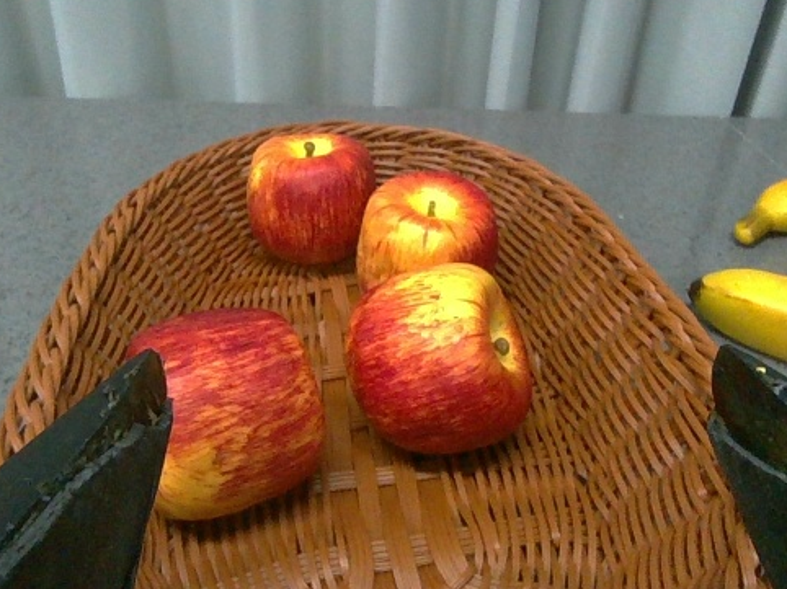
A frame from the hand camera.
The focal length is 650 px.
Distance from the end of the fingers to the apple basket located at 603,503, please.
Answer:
Approx. 16.8 centimeters.
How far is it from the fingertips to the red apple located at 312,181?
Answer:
Approx. 22.2 centimeters.
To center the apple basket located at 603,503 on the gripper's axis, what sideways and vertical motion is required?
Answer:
7.5 centimeters to the right / 13.3 centimeters down.
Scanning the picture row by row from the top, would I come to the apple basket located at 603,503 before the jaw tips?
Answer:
No.
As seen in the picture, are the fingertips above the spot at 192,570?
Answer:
Yes.
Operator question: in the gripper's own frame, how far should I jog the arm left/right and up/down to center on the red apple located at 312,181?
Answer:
3.6 centimeters to the left / 7.3 centimeters down.
